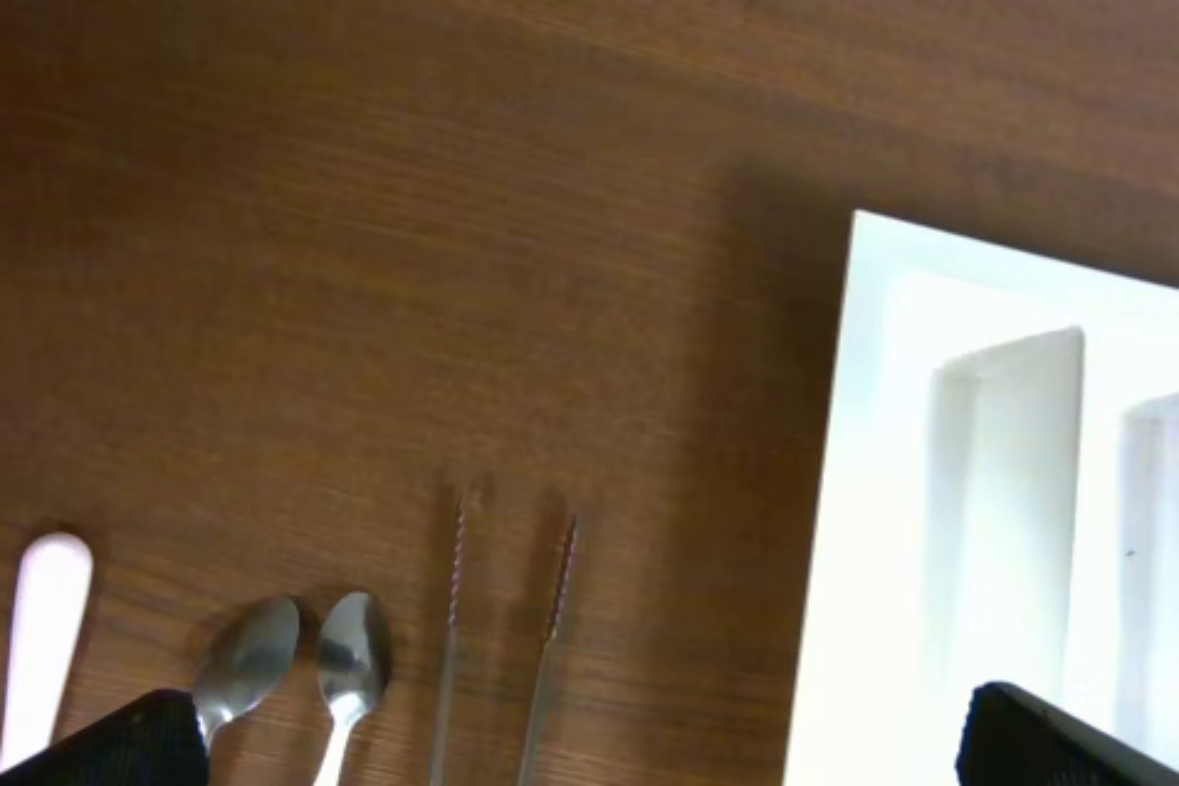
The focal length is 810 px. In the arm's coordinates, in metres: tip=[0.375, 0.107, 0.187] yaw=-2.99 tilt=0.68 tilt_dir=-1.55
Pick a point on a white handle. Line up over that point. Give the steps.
White handle: pixel (55, 564)
Going straight down, the gripper lands at: (525, 660)
Gap right in the picture: about -0.160 m
Gap up in the picture: about 0.030 m
Picture right, in the arm's axes = (cos(yaw), sin(yaw)) = (cos(-2.99), sin(-2.99)) = (-0.989, -0.151)
Picture up, in the arm's axes = (-sin(yaw), cos(yaw)) = (0.151, -0.989)
Move = gap right * picture right + gap up * picture up = -0.160 * (-0.989, -0.151) + 0.030 * (0.151, -0.989) = (0.163, -0.006) m
Goal = tip + move = (0.375, 0.107) + (0.163, -0.006) = (0.538, 0.101) m
Distance to move = sqrt(0.163^2 + (-0.006)^2) = 0.163 m
Already lined up (within 0.02 m)? 0.163 >= 0.02, so no
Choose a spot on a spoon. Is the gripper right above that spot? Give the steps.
Spoon: pixel (248, 658)
Going straight down, the gripper lands at: (525, 660)
Gap right in the picture: about -0.093 m
Gap up in the picture: about 0.000 m
Picture right, in the arm's axes = (cos(yaw), sin(yaw)) = (cos(-2.99), sin(-2.99)) = (-0.989, -0.151)
Picture up, in the arm's axes = (-sin(yaw), cos(yaw)) = (0.151, -0.989)
Move = gap right * picture right + gap up * picture up = -0.093 * (-0.989, -0.151) + 0.000 * (0.151, -0.989) = (0.092, 0.014) m
Goal = tip + move = (0.375, 0.107) + (0.092, 0.014) = (0.467, 0.121) m
Distance to move = sqrt(0.092^2 + 0.014^2) = 0.093 m
Lined up (within 0.02 m)? 0.093 >= 0.02, so no
